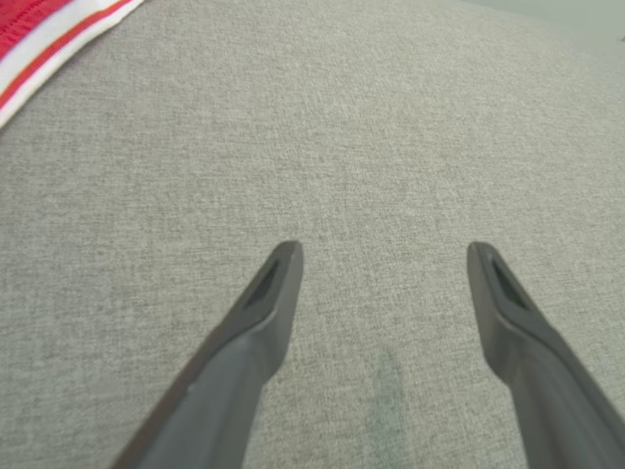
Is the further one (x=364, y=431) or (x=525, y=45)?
(x=525, y=45)

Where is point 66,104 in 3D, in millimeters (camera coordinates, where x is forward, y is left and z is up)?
(167, 93, 50)

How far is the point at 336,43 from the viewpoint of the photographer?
0.770 feet

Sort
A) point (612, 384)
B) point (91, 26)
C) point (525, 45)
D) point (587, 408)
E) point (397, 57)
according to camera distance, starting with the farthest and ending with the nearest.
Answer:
point (525, 45)
point (397, 57)
point (91, 26)
point (612, 384)
point (587, 408)

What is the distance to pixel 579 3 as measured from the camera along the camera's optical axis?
2.112 feet

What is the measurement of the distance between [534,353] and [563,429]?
14 millimetres

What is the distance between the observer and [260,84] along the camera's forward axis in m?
0.197

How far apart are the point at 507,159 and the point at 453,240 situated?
0.242ft

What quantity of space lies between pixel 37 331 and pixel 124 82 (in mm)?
106

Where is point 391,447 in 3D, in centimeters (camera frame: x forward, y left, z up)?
(12.8, -2.5, -6.8)

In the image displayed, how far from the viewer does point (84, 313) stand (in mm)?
129

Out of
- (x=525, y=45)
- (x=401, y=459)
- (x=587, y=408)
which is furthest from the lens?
(x=525, y=45)

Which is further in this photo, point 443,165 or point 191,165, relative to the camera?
point 443,165

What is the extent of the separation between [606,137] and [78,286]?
0.306 meters

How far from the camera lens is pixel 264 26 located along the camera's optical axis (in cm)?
22.8

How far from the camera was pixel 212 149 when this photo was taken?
0.169 metres

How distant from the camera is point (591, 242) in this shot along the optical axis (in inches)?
7.61

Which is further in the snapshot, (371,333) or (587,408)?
(371,333)

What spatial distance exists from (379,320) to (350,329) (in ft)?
0.039

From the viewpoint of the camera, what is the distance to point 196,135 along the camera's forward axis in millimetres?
171

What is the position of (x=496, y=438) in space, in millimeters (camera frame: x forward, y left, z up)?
(137, -65, -72)

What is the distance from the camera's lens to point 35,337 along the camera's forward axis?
12.4cm

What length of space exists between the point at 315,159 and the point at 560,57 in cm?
27.1
